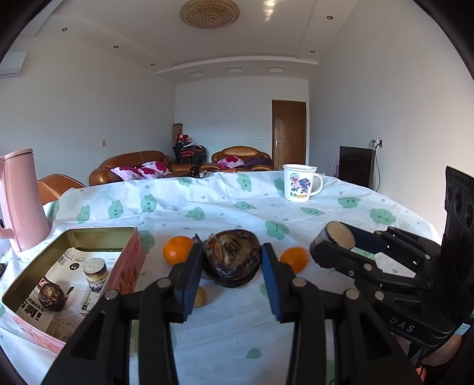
Comparing the dark wrinkled brown fruit and the white cartoon mug, the smaller distance from the camera belongs to the dark wrinkled brown fruit.
Side to side, the width of the dark wrinkled brown fruit is about 0.035 meters.
The distance between the camera and the white cloth comes out to 0.130 meters.
